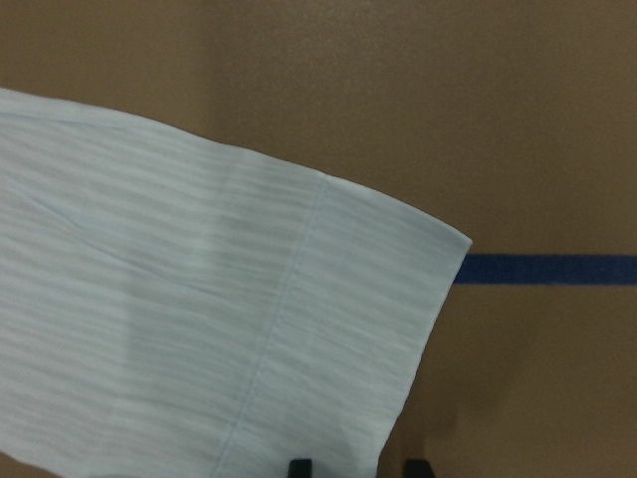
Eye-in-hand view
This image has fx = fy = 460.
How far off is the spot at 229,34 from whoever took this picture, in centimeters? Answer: 15.0 centimeters
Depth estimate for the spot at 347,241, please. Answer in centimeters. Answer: 15.1 centimeters
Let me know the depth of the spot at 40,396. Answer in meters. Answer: 0.154 meters
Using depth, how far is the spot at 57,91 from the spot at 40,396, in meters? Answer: 0.102 meters
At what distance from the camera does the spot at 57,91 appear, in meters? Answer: 0.150 meters
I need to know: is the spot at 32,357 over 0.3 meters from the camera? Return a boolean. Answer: False
